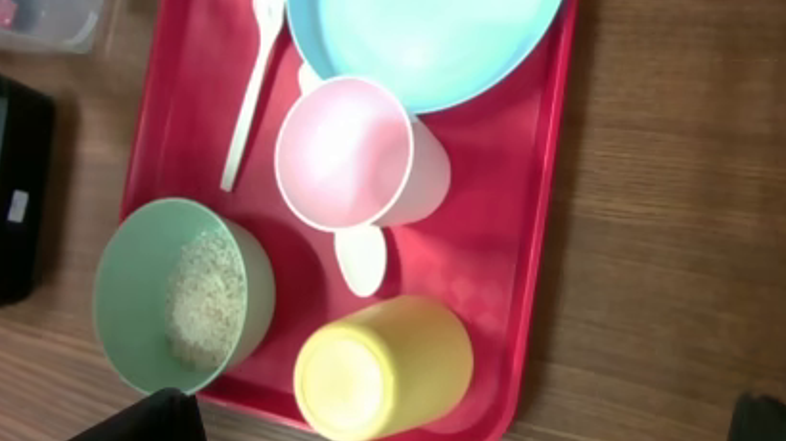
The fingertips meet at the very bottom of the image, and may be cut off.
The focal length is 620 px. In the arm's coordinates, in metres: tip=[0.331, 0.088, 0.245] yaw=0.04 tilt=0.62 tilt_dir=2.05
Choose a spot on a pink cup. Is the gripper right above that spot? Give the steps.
Pink cup: at (363, 163)
Going straight down, the gripper lands at: (605, 318)
Offset right in the picture: about -0.134 m
Offset up in the picture: about 0.085 m
Picture right, in the arm's axes = (cos(yaw), sin(yaw)) = (cos(0.04), sin(0.04)) = (0.999, 0.040)
Picture up, in the arm's axes = (-sin(yaw), cos(yaw)) = (-0.040, 0.999)
Move = offset right * picture right + offset up * picture up = -0.134 * (0.999, 0.040) + 0.085 * (-0.040, 0.999) = (-0.137, 0.080) m
Goal = tip + move = (0.331, 0.088) + (-0.137, 0.080) = (0.194, 0.168) m
Length of the move = sqrt((-0.137)^2 + 0.080^2) = 0.159 m
Lined up (within 0.02 m)? 0.159 >= 0.02, so no
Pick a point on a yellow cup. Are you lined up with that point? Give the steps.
Yellow cup: at (384, 361)
Going straight down, the gripper lands at: (605, 318)
Offset right in the picture: about -0.092 m
Offset up in the picture: about -0.017 m
Picture right, in the arm's axes = (cos(yaw), sin(yaw)) = (cos(0.04), sin(0.04)) = (0.999, 0.040)
Picture up, in the arm's axes = (-sin(yaw), cos(yaw)) = (-0.040, 0.999)
Move = offset right * picture right + offset up * picture up = -0.092 * (0.999, 0.040) + (-0.017) * (-0.040, 0.999) = (-0.091, -0.021) m
Goal = tip + move = (0.331, 0.088) + (-0.091, -0.021) = (0.240, 0.067) m
Length of the move = sqrt((-0.091)^2 + (-0.021)^2) = 0.093 m
Lined up (within 0.02 m)? 0.093 >= 0.02, so no
